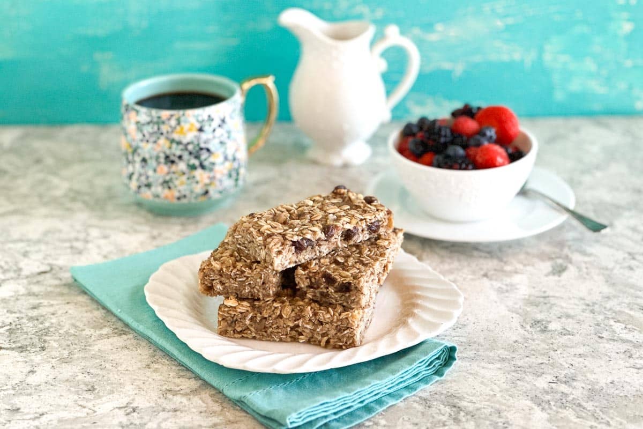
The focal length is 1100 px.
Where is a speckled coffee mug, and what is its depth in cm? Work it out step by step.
Pixel: (189, 142)
Edge pixels: (129, 189), (274, 78)
Span in the image = √((274 - 129)² + (189 - 78)²) = 183 px
Physical span ≈ 13.3 cm
Distance = focal length · physical span / span in the image = 1100 · 13.3 / 183 = 79.9 cm
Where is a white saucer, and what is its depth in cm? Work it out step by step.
Pixel: (386, 332)
Edge pixels: (163, 319), (458, 315)
Span in the image = √((458 - 163)² + (319 - 315)²) = 295 px
Physical span ≈ 18.2 cm
Distance = focal length · physical span / span in the image = 1100 · 18.2 / 295 = 67.9 cm
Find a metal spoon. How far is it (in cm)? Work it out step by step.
Pixel: (572, 212)
Edge pixels: (523, 186), (602, 229)
Span in the image = √((602 - 523)² + (229 - 186)²) = 90 px
Physical span ≈ 6.5 cm
Distance = focal length · physical span / span in the image = 1100 · 6.5 / 90 = 79.4 cm
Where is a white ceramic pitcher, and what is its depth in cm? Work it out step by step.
Pixel: (343, 83)
Edge pixels: (339, 23), (347, 164)
Span in the image = √((347 - 339)² + (164 - 23)²) = 141 px
Physical span ≈ 11.4 cm
Distance = focal length · physical span / span in the image = 1100 · 11.4 / 141 = 88.9 cm
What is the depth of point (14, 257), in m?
0.773
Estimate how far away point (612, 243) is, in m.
0.786
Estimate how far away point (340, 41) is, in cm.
87.3
